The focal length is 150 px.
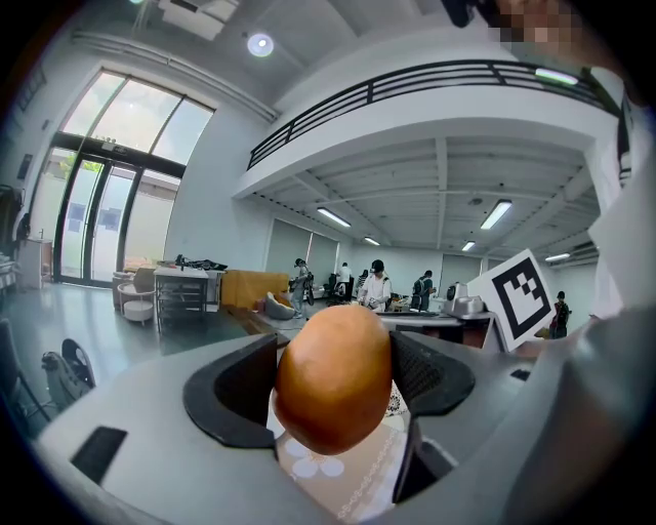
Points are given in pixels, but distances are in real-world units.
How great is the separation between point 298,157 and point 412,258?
5.490 metres

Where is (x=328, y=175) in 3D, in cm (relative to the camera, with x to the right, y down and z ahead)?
(-4.2, -135.0, 226.9)

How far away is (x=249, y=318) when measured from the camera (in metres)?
2.721

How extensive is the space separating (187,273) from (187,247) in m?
1.358

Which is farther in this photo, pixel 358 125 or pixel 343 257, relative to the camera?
pixel 343 257

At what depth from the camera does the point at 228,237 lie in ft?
10.023

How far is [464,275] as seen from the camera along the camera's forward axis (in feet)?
15.475

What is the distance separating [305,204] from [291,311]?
8.521 feet

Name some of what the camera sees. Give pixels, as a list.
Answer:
- food (334, 378)

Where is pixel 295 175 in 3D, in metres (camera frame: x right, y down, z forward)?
(-0.512, -1.231, 2.041)

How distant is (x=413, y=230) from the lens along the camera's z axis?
161.10 inches

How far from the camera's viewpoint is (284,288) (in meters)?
4.299

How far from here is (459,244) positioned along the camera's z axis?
4051 millimetres

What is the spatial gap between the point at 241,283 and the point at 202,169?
2.644 meters

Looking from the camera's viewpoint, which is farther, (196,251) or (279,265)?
(279,265)

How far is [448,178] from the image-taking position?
161.8cm

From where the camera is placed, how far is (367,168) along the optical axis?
1918 mm

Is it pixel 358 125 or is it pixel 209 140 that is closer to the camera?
pixel 358 125
